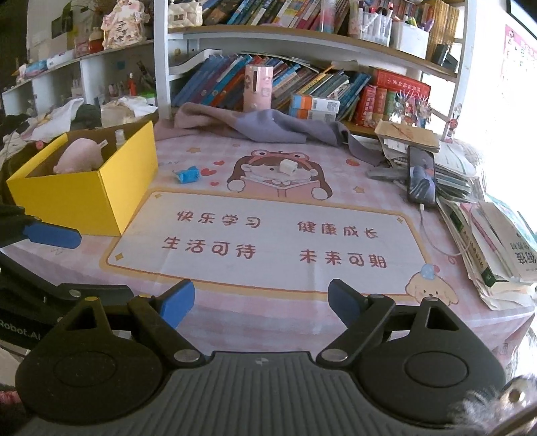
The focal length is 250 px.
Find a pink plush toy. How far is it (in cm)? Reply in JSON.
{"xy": [79, 159], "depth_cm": 36.3}
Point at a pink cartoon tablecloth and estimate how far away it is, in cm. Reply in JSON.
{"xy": [269, 241], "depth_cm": 36.4}
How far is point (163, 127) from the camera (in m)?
0.631
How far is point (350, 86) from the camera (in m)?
0.675
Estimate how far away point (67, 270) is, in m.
0.286
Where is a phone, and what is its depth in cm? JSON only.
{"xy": [421, 178], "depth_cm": 47.4}
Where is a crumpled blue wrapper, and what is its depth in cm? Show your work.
Location: (187, 175)
Opposite edges: (178, 179), (200, 171)
Size in the image = √((200 - 178)² + (179 - 171)²) = 23 px
Real size ≈ 4.5 cm
Distance = focal length · real size / size in the image = 250 · 4.5 / 23 = 48.9 cm
